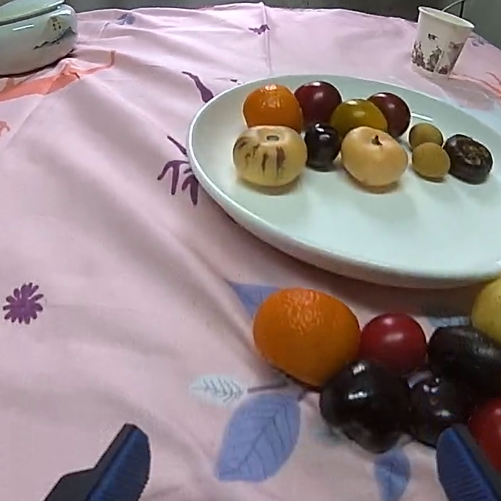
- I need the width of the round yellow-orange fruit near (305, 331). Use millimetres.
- Approximately 43 mm
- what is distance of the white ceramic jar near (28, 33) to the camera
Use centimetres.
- Approximately 39.8 cm
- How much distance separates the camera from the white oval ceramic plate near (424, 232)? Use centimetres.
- Approximately 27.2 cm
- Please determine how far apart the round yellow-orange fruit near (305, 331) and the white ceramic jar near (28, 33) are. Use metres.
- Approximately 0.517 m
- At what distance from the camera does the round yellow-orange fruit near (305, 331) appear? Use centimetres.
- Approximately 17.4 cm
